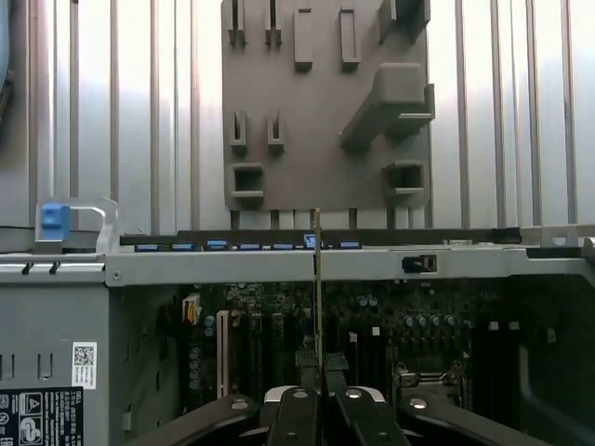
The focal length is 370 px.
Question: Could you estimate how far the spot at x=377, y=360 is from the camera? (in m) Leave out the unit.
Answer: 0.35

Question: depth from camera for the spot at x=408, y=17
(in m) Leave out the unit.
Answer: 0.38

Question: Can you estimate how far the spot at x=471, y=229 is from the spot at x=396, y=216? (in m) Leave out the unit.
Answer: 0.08

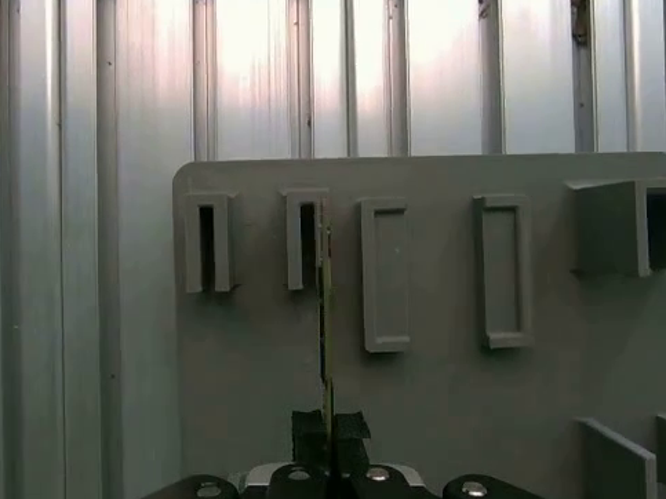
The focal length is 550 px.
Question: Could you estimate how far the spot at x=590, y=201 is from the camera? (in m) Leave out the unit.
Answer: 0.22

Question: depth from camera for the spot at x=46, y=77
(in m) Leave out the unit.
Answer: 0.21

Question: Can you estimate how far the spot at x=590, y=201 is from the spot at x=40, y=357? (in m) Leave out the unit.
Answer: 0.23

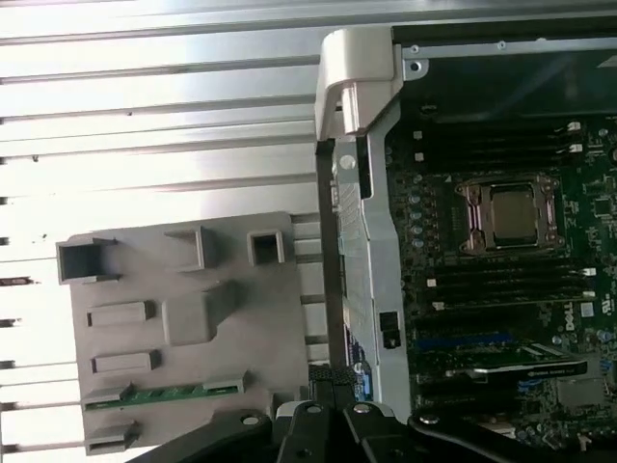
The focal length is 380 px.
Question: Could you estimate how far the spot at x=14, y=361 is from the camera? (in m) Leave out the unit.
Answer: 0.37

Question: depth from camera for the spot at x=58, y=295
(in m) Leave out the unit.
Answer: 0.37

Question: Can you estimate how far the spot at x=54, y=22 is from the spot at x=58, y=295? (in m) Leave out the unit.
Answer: 0.27

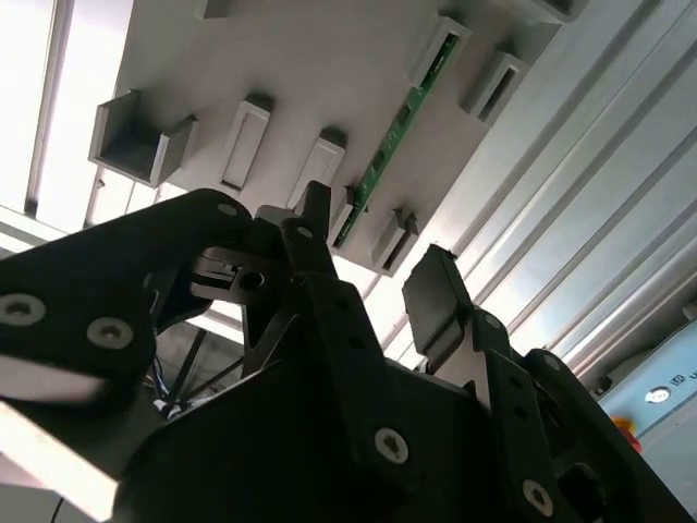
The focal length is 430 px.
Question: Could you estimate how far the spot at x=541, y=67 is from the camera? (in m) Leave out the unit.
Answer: 0.24

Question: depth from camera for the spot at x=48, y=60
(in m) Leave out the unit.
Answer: 0.25

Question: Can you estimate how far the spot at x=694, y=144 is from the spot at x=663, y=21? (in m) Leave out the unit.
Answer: 0.08

